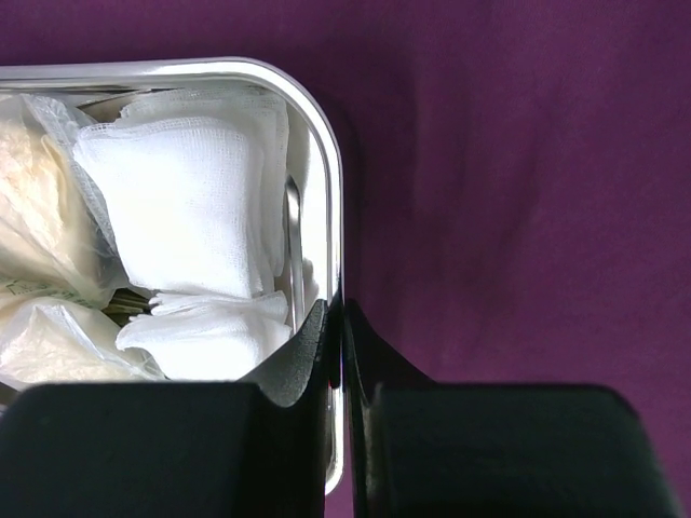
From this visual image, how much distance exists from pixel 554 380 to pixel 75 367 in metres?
0.180

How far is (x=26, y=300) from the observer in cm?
15.2

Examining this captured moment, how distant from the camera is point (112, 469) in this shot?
3.0 cm

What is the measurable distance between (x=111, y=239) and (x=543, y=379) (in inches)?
6.66

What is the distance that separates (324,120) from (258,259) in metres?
0.051

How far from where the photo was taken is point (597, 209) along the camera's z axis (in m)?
0.131

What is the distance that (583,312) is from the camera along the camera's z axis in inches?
5.59

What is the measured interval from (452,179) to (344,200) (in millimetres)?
39

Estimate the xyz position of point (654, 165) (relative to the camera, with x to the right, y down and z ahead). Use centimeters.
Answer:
(9.3, -2.7, 12.2)

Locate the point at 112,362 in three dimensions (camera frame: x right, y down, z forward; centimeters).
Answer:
(-8.5, 3.9, 15.4)

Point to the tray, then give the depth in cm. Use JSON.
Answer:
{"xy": [334, 182], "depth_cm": 12.9}

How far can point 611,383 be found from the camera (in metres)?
0.147

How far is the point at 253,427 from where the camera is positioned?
38 millimetres

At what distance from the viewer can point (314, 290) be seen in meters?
0.153

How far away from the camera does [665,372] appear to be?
0.139 meters

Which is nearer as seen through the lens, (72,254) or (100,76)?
(100,76)
